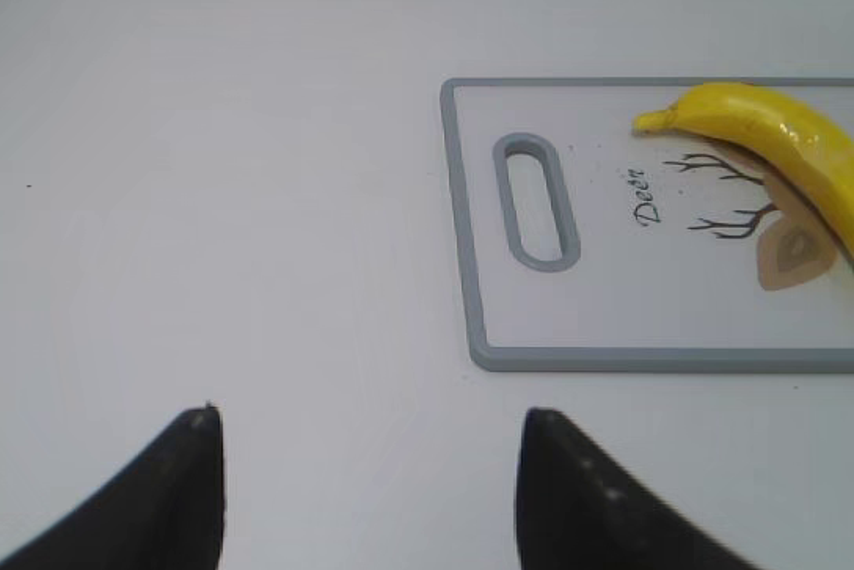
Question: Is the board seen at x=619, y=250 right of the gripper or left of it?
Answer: right

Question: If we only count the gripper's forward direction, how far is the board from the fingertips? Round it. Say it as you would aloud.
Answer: thirty-one centimetres

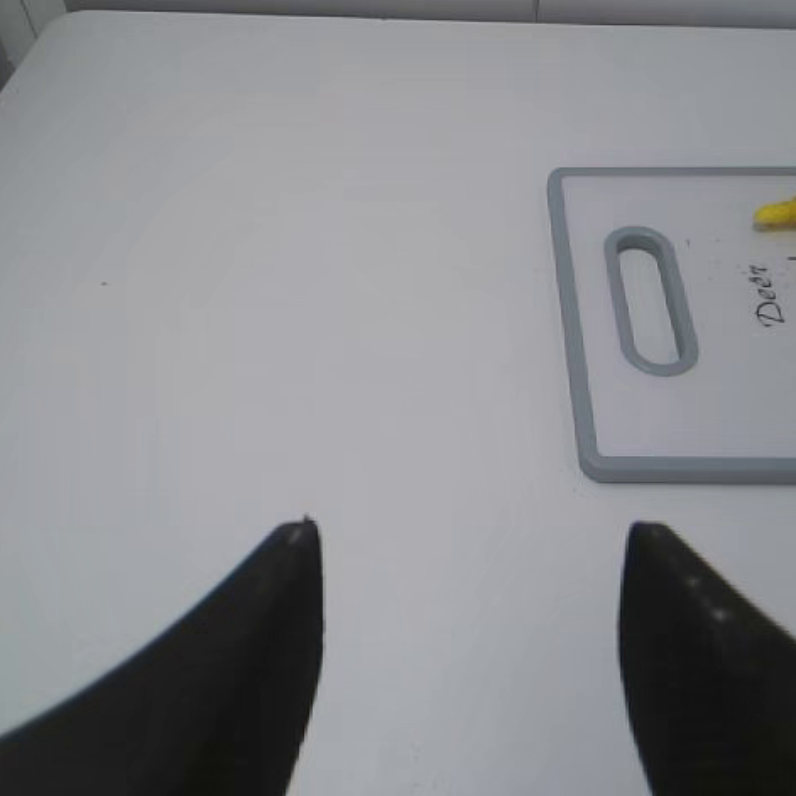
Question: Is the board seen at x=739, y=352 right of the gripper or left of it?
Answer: right

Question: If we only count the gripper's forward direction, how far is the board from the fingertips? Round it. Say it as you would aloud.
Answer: thirty-one centimetres

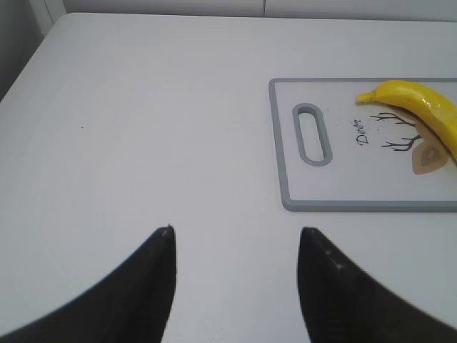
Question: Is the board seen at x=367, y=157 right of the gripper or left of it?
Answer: right

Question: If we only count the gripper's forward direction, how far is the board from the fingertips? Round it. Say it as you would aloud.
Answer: thirty-one centimetres

